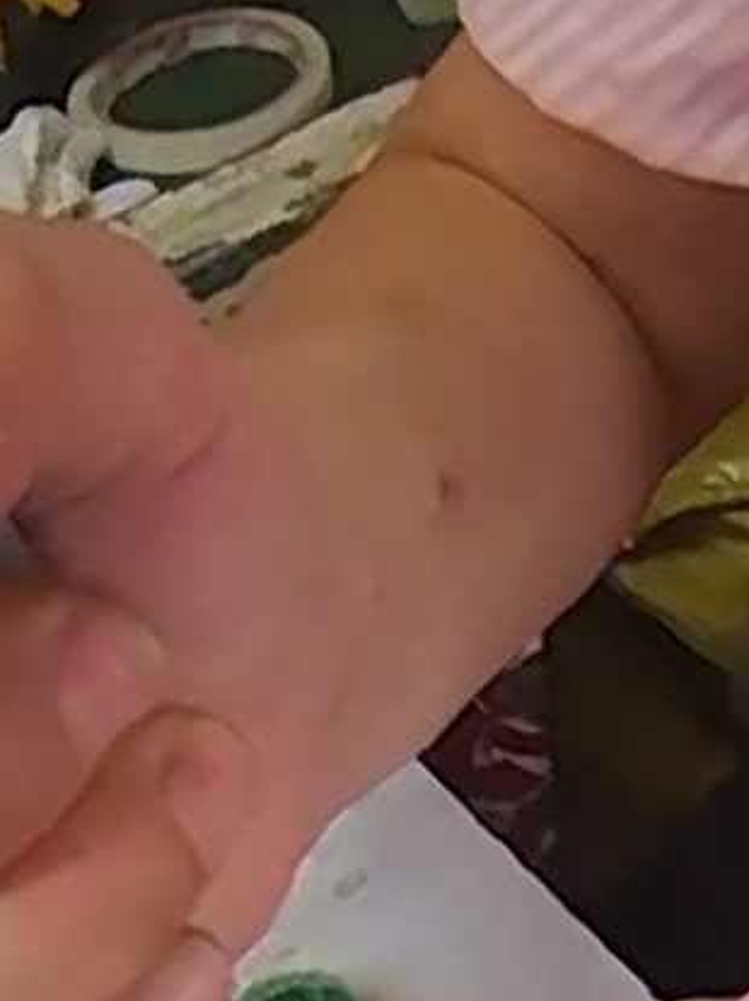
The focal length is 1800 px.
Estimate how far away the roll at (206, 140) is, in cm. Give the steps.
Opposite edges: (78, 132), (314, 27)
True size: about 9.4 cm
Size in the image = sqrt((314 - 78)^2 + (132 - 27)^2) = 258 px
Depth = focal length * true size / size in the image = 1800 * 9.4 / 258 = 65.6 cm
